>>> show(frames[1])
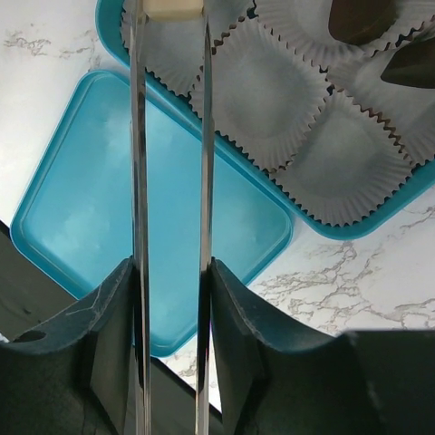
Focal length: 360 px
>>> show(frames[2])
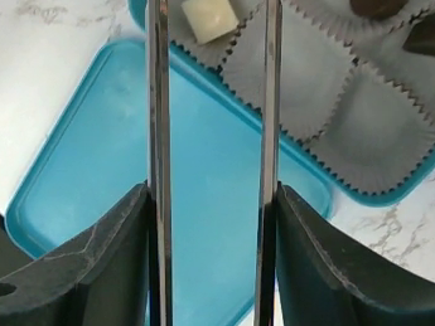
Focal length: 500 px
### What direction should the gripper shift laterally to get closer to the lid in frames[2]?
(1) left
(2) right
1

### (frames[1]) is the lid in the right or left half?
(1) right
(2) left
2

